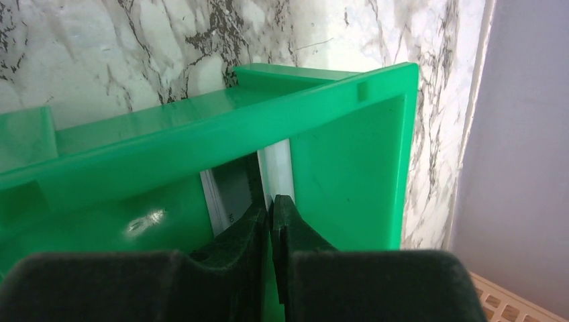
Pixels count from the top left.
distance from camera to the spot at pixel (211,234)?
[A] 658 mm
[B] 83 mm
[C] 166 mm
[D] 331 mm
[C] 166 mm
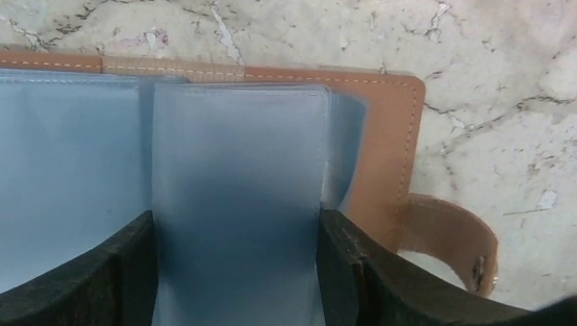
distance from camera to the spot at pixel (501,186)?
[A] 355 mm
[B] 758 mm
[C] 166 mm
[C] 166 mm
